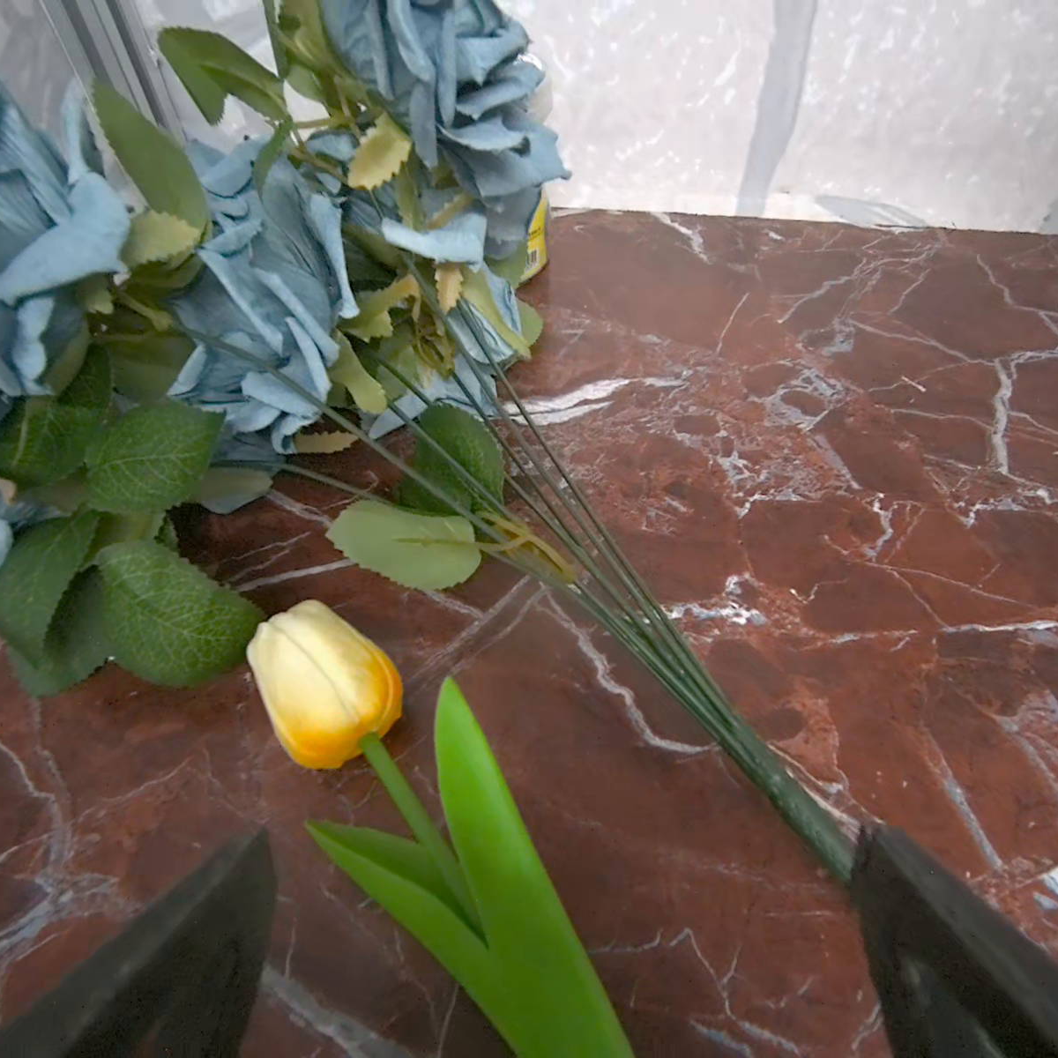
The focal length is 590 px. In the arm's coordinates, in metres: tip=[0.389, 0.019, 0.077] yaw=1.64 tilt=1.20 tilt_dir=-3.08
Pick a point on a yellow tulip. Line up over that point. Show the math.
Yellow tulip: pixel (323, 681)
Spot straight below the gripper: (561, 908)
Offset right in the image: about -0.061 m
Offset up in the image: about 0.046 m
Image right, in the arm's axes = (cos(yaw), sin(yaw)) = (cos(1.64), sin(1.64)) = (-0.069, 0.998)
Image up, in the arm's axes = (-sin(yaw), cos(yaw)) = (-0.998, -0.069)
Move = offset right * image right + offset up * image up = -0.061 * (-0.069, 0.998) + 0.046 * (-0.998, -0.069) = (-0.042, -0.064) m
Goal = tip + move = (0.389, 0.019) + (-0.042, -0.064) = (0.347, -0.045) m
Length of the move = sqrt((-0.042)^2 + (-0.064)^2) = 0.077 m
Lined up before the move (within 0.02 m)? 0.077 >= 0.02, so no
